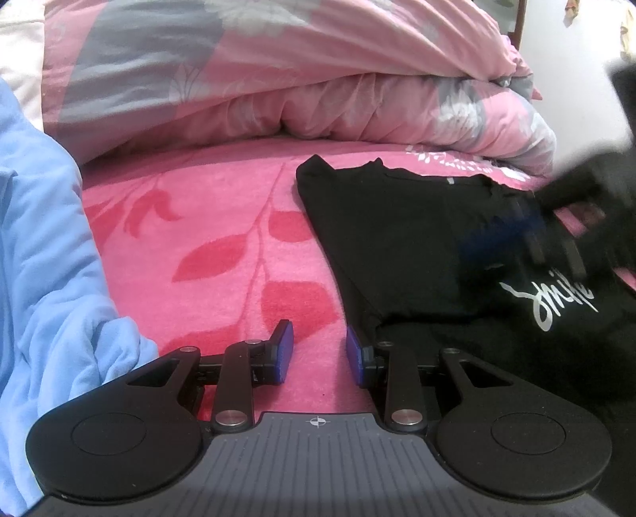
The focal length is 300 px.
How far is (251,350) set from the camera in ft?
0.330

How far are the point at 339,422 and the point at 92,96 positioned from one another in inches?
12.53

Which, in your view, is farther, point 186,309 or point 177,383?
point 186,309

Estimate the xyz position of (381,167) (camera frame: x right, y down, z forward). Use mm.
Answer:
(74, -114, 349)

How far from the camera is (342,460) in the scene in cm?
5.0

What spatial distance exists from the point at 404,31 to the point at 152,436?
443 millimetres

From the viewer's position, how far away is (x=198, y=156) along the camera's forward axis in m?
0.326

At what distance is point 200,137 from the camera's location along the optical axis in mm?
336

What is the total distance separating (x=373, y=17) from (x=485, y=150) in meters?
0.403

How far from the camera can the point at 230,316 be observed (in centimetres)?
15.9

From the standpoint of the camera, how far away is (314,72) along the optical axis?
317 mm

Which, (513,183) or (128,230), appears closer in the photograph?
(128,230)

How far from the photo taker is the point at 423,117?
0.437 metres

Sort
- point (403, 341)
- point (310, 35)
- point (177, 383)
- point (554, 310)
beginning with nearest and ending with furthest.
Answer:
1. point (177, 383)
2. point (403, 341)
3. point (554, 310)
4. point (310, 35)

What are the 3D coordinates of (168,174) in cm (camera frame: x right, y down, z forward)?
(-16.5, -9.4, 28.5)

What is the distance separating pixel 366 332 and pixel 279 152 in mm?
284

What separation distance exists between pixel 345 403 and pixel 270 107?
0.359 metres

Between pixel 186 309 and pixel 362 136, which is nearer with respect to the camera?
pixel 186 309

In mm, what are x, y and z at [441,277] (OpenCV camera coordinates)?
(88, 13, 204)

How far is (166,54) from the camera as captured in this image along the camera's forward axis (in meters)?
0.204

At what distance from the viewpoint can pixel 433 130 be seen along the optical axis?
457 millimetres

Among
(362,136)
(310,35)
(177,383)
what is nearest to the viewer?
(177,383)

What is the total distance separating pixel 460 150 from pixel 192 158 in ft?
1.613
